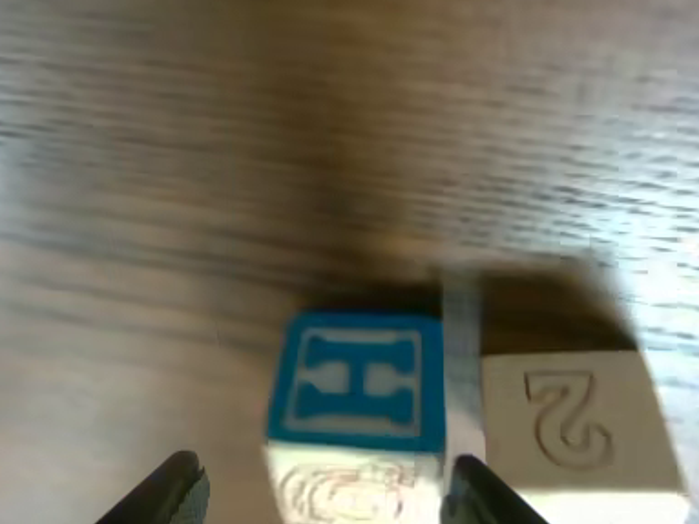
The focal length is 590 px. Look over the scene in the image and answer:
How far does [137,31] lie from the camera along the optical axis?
86mm

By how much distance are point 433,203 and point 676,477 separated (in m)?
0.060

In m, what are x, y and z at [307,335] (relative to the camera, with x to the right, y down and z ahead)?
(-0.008, 0.014, 0.113)

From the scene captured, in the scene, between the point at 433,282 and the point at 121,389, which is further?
the point at 121,389

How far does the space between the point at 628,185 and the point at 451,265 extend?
3.1 cm

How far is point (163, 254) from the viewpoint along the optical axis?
0.114 metres

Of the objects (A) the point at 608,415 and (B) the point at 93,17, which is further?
(A) the point at 608,415

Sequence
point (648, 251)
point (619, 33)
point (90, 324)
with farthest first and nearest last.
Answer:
point (90, 324) → point (648, 251) → point (619, 33)

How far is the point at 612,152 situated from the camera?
0.091 m

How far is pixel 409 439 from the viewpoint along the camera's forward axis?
3.80 inches

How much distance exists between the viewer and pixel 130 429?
0.158m

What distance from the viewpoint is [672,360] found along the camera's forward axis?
4.66 inches

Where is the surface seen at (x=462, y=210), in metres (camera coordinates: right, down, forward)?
(0.019, -0.009, 0.101)

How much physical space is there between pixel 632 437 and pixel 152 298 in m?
0.095

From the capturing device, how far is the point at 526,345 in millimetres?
120

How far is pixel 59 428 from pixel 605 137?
15.4 centimetres

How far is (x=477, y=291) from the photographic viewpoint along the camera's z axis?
0.367 feet

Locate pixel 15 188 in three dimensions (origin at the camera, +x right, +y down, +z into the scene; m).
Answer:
(-0.062, -0.014, 0.107)

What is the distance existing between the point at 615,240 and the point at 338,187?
0.047 meters

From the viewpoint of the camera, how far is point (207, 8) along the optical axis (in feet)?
0.270

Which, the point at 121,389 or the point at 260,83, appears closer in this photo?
the point at 260,83

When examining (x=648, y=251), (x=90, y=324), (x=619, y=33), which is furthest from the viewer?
(x=90, y=324)

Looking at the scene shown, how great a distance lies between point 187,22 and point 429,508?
88mm
